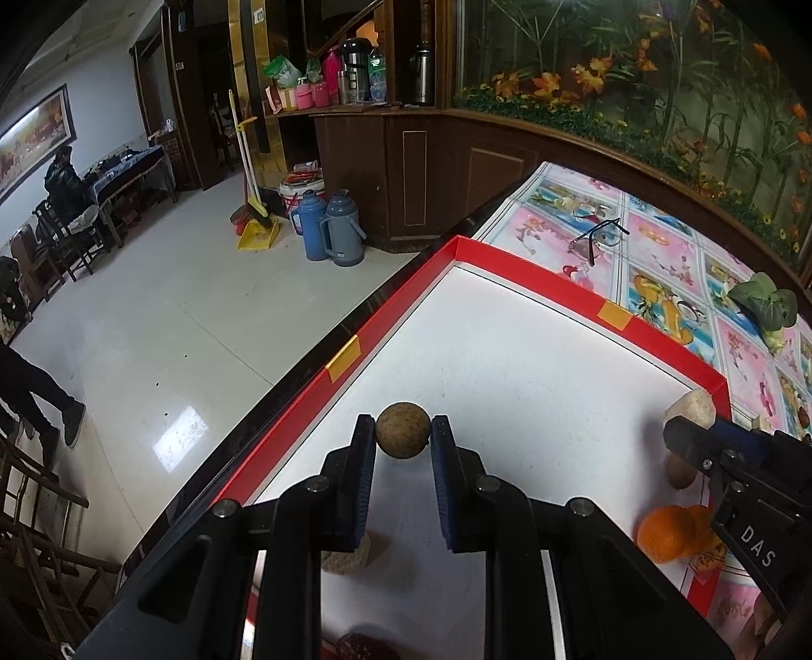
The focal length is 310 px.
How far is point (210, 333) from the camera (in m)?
1.243
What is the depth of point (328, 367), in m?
0.148
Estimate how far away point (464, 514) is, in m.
0.067
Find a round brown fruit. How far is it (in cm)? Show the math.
Pixel: (404, 425)
Endpoints: (402, 402), (402, 458)
Span in the image = 458 - 402 = 56 px
Physical span ≈ 2.1 cm
Distance = focal length * physical span / span in the image = 310 * 2.1 / 56 = 11.6 cm
